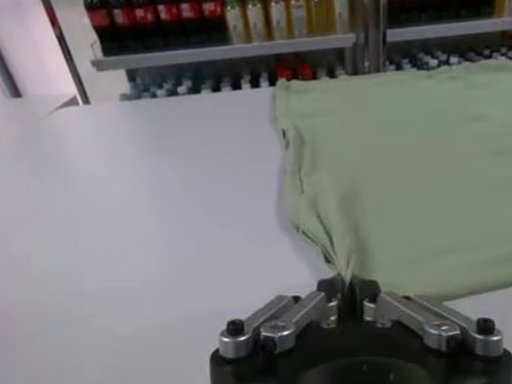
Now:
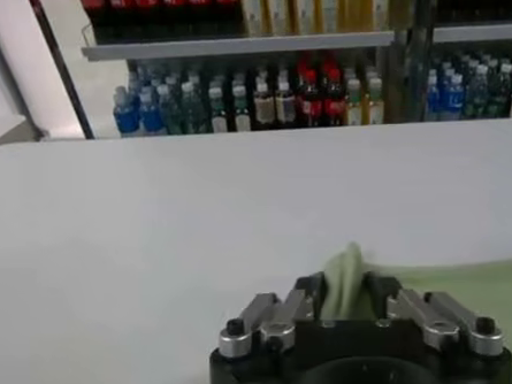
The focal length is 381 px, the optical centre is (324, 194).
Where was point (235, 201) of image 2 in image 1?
[226, 120]
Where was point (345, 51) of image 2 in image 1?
[316, 53]
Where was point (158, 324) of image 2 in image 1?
[187, 165]
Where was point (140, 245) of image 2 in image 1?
[171, 140]
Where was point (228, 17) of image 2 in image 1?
[215, 29]
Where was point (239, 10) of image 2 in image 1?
[224, 23]
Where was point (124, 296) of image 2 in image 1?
[166, 158]
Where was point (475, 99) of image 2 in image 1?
hidden
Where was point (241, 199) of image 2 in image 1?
[230, 119]
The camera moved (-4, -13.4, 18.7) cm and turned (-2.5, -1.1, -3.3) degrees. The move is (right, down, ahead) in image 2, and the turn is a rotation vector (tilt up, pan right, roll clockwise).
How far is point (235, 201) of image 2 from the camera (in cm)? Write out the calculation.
Same point in image 1: (226, 120)
Lens distortion: small
Without the rotation = (226, 120) rotated by (2.5, 1.1, 3.3) degrees = (238, 98)
Disparity in y = 98 - 201 = -103 px
Pixels from centre = 98 - 194 = -96 px
Depth = (focal length * move down - pixels from centre * move ahead) / disparity = (381 * (-13.4) - (-96) * 18.7) / (-103) = (-5105.4 - (-1795.2)) / (-103) = -3310.2 / (-103) = 32.1 cm
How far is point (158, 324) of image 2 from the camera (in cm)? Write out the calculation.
Same point in image 1: (187, 165)
Lens distortion: small
Without the rotation = (187, 165) rotated by (2.5, 1.1, 3.3) degrees = (197, 141)
Disparity in y = 141 - 324 = -183 px
Pixels from centre = 141 - 194 = -53 px
Depth = (focal length * move down - pixels from centre * move ahead) / disparity = (381 * (-13.4) - (-53) * 18.7) / (-183) = (-5105.4 - (-991.1)) / (-183) = -4114.3 / (-183) = 22.5 cm
